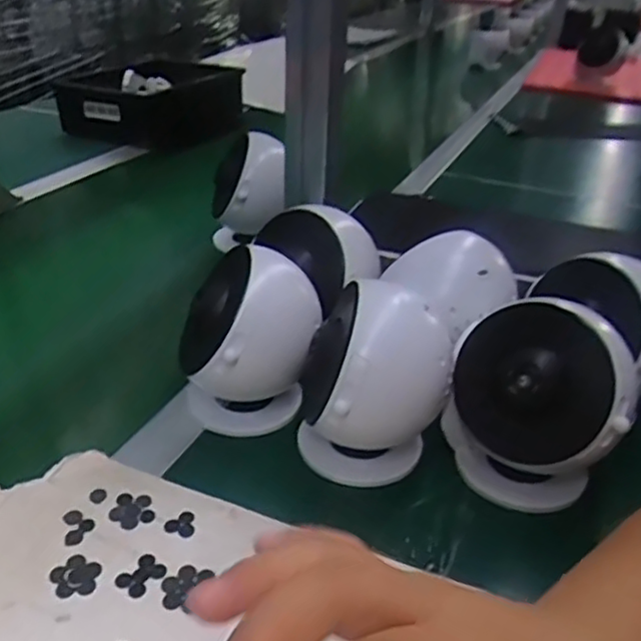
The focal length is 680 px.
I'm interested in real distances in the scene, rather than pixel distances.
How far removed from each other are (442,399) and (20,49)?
4.665ft

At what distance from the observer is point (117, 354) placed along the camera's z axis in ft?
5.14

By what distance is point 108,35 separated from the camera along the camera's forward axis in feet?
5.83

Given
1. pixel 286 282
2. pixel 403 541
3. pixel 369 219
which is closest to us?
pixel 403 541

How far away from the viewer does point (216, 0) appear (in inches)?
92.51

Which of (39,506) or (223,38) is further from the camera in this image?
(223,38)

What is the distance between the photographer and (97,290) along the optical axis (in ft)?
4.86

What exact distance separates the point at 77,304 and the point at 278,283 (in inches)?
45.18

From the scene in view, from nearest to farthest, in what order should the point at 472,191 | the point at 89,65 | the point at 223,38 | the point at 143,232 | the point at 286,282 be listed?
the point at 286,282, the point at 472,191, the point at 143,232, the point at 89,65, the point at 223,38

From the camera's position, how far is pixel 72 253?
4.668 feet

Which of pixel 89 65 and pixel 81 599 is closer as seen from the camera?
pixel 81 599

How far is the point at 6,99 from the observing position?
4.914ft

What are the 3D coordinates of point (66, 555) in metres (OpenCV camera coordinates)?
(-0.144, 0.133, 0.386)

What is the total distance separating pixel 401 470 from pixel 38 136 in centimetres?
110.8

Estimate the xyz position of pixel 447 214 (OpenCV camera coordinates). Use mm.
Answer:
(131, -109, 704)

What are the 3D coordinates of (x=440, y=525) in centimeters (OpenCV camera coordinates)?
(7.4, 12.7, 42.3)

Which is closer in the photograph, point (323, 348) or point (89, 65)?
point (323, 348)

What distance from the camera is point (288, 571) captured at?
187 mm

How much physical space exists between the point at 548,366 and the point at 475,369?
45 mm

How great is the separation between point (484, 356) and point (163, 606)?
0.772 feet

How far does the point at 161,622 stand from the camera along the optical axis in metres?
0.35

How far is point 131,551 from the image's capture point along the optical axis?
0.39 m

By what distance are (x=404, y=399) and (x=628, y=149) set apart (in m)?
0.94
